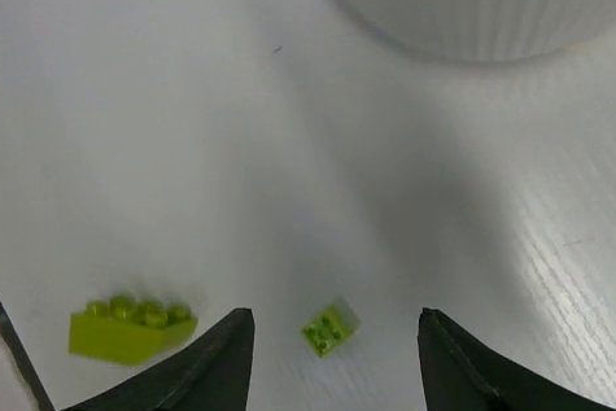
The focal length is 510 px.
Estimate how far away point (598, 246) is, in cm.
20.4
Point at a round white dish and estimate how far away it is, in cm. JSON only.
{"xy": [490, 22], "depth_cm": 14.2}
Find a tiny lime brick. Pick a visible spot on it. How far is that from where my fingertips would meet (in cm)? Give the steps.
Where the fingertips would meet: at (334, 323), depth ~ 14.9 cm
Tiny lime brick: at (330, 329), depth ~ 22.2 cm
Ahead = object depth - fingertip depth = 22.2 - 14.9 = 7.3 cm
Right of the fingertips ~ -0.3 cm
Down from the fingertips ~ 1.4 cm
Distance = sqrt(ahead**2 + right**2 + down**2) = sqrt(7.3**2 + (-0.3)**2 + 1.4**2) = 7.4 cm
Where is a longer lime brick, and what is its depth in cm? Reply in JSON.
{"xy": [131, 328], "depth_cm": 22.2}
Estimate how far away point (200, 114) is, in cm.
24.2
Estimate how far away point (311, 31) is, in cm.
22.8
